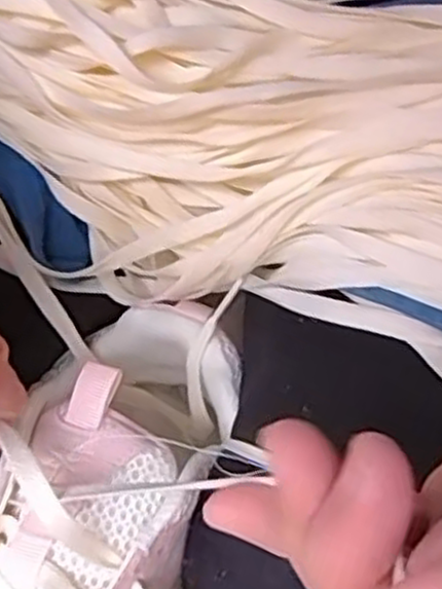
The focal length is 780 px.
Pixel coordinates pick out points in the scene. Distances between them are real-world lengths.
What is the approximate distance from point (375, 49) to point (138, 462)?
0.569 feet

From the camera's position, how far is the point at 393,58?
28.2cm

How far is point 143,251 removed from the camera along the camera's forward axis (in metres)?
0.316

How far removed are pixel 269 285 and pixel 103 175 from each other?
79 mm

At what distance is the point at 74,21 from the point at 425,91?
0.131 m

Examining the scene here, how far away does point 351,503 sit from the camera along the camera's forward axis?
0.134 m

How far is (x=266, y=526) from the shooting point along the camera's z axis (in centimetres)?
16.4

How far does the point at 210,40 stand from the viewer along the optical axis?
0.948ft

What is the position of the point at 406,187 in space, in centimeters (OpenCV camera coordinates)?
(6.6, -3.8, 27.2)

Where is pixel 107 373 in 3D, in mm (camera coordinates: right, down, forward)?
(-42, 29, 292)

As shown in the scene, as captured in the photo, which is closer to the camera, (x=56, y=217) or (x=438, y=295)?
(x=438, y=295)

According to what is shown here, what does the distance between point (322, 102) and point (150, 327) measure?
0.116 meters

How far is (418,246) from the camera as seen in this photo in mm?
269

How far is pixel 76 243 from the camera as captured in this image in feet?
1.075

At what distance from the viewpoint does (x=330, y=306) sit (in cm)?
28.5

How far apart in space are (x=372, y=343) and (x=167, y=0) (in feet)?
0.493

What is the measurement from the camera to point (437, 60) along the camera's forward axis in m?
0.279

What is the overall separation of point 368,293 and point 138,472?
103 mm

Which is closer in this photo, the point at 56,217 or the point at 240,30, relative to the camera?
the point at 240,30

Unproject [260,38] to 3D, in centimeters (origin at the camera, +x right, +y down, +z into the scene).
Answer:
(1.5, -9.5, 28.3)
